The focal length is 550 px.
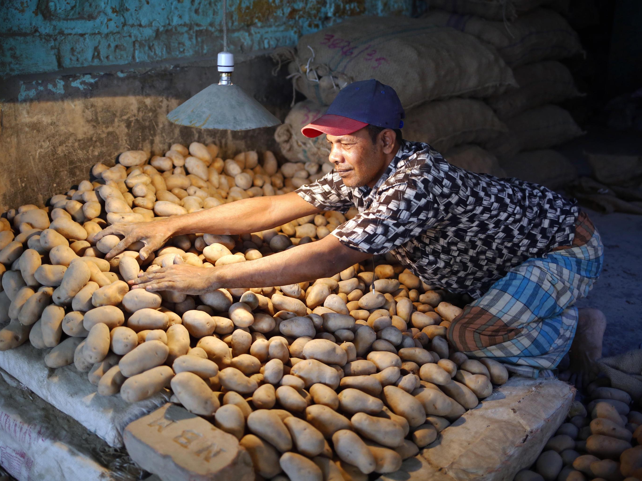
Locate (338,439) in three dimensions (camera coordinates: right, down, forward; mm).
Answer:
(54, 601, 1666)

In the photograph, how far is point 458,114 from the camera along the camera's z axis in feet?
11.9

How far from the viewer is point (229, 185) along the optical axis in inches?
127

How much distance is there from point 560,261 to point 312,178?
1.58 meters

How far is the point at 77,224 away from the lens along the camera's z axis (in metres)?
2.40

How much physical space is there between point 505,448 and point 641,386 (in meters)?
0.93

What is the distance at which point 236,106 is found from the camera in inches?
80.7

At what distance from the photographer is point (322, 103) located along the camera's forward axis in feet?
10.9

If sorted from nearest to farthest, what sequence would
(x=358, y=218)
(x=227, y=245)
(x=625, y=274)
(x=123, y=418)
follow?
1. (x=123, y=418)
2. (x=358, y=218)
3. (x=227, y=245)
4. (x=625, y=274)

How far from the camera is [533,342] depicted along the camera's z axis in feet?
7.31

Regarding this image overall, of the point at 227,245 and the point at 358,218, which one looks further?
the point at 227,245

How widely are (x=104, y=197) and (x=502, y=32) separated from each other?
2.97 meters

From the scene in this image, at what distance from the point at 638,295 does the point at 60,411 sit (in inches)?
122

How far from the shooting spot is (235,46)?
3.28 m

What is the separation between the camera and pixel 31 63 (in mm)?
2483

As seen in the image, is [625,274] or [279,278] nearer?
[279,278]

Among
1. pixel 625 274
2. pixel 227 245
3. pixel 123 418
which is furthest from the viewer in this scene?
pixel 625 274

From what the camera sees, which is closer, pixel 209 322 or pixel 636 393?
pixel 209 322

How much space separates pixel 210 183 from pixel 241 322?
130 centimetres

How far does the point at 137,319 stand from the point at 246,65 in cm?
198

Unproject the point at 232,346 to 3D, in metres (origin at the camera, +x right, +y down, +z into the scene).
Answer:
(-0.32, 0.38, 1.99)

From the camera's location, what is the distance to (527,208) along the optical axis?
2.33 meters

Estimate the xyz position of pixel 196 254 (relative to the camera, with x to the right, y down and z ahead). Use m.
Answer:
(-0.57, 0.06, 2.49)
